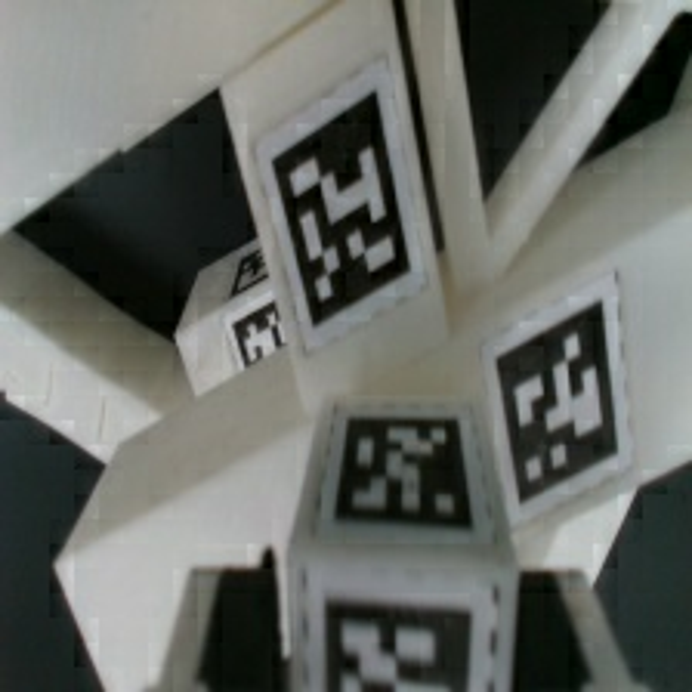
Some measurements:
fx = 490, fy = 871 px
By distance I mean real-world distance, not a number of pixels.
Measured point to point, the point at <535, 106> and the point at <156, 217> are 13.8 cm apart.
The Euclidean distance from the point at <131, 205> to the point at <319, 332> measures 11.9 cm.
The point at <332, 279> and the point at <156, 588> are 5.6 cm apart.
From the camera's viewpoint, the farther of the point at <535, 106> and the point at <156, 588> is the point at <535, 106>.
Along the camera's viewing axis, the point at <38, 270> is 17.7 cm out.
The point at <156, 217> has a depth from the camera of 18.2 cm.
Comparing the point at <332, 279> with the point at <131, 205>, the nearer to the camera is the point at <332, 279>.
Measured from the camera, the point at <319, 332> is 9.3 cm away.
